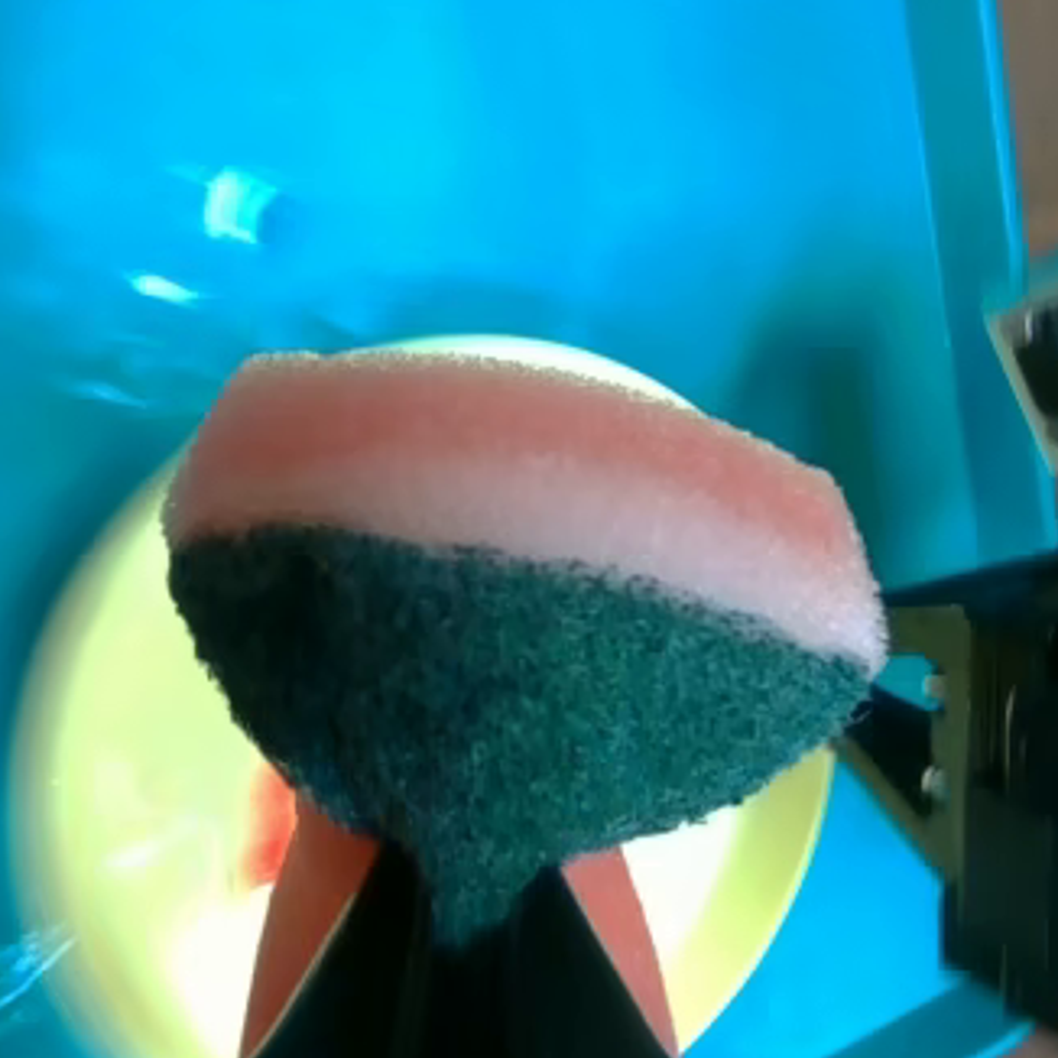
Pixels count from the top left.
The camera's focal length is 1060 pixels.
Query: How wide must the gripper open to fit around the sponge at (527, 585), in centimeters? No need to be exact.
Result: 5cm.
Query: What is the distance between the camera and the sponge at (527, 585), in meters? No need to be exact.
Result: 0.07m.
